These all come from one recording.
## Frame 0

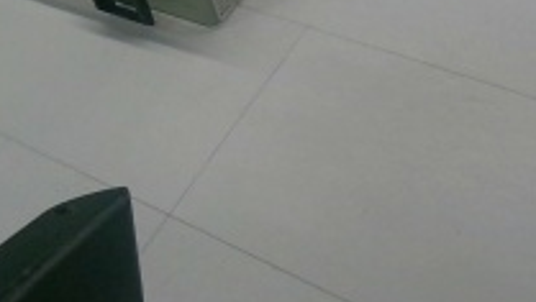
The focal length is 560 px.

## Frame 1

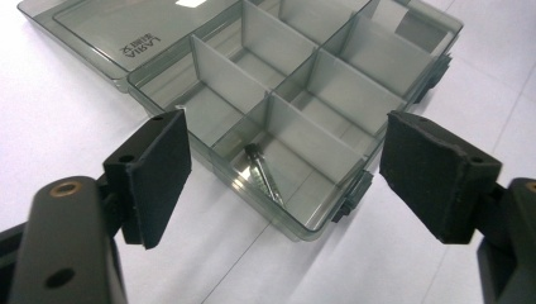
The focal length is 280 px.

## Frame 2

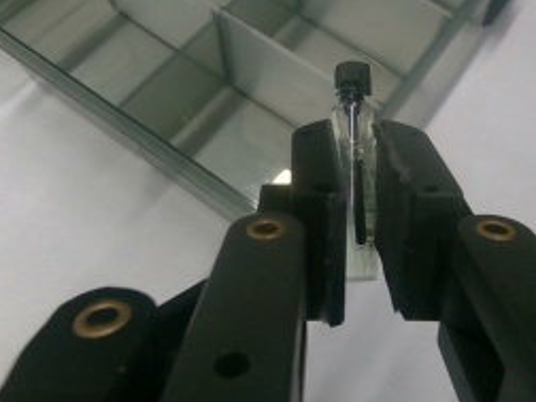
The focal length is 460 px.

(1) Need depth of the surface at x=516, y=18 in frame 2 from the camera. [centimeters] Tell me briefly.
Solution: Estimated at 20.7 centimeters.
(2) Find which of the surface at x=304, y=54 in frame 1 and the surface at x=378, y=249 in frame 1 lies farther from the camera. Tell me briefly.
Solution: The surface at x=304, y=54 in frame 1, by depth.
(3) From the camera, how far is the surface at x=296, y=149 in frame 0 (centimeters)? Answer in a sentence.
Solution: The camera is 19.7 centimeters from the surface at x=296, y=149 in frame 0.
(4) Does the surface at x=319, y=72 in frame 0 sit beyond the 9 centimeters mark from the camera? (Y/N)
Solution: Y
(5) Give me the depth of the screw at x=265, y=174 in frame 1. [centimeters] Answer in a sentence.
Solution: The depth is 17.6 centimeters.
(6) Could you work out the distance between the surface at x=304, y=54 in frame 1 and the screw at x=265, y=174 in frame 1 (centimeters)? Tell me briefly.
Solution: Around 8.7 centimeters.
